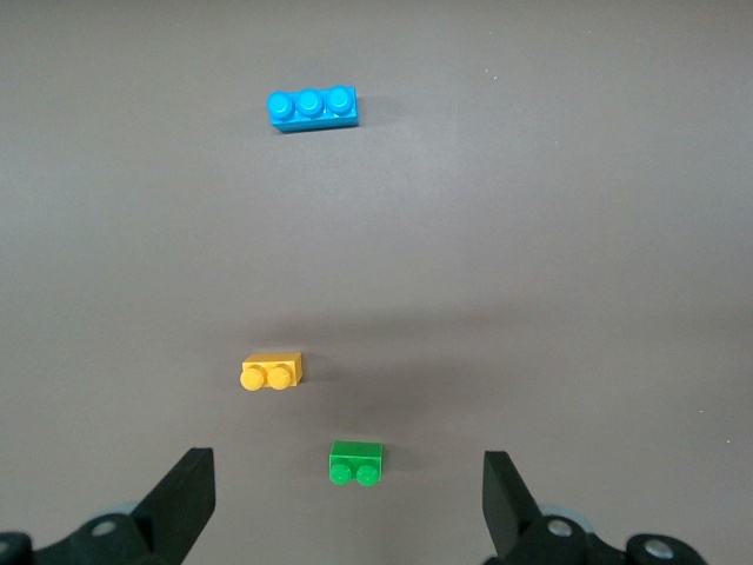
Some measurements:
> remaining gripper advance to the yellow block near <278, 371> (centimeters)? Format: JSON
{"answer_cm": 35}
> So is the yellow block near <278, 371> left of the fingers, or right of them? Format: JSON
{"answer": "left"}
